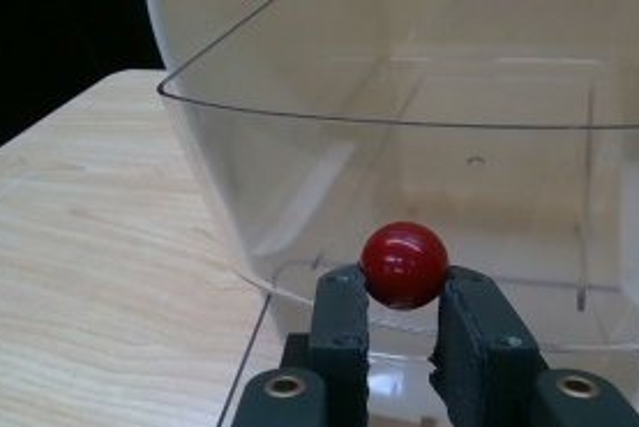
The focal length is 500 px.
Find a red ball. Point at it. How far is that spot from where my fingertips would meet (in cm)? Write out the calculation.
Where the fingertips would meet: at (400, 305), depth: about 11.2 cm
Red ball: at (404, 266), depth: about 10.3 cm
Forward = object depth - fingertip depth = 10.3 - 11.2 = -0.9 cm
Right of the fingertips: about 0.0 cm
Down from the fingertips: about -0.9 cm
Straight-line distance = sqrt(forward^2 + right^2 + down^2) = sqrt((-0.9)^2 + 0.0^2 + (-0.9)^2) = 1.3 cm
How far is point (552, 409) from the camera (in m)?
0.067
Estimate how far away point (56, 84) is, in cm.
112.4
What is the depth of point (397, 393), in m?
0.236
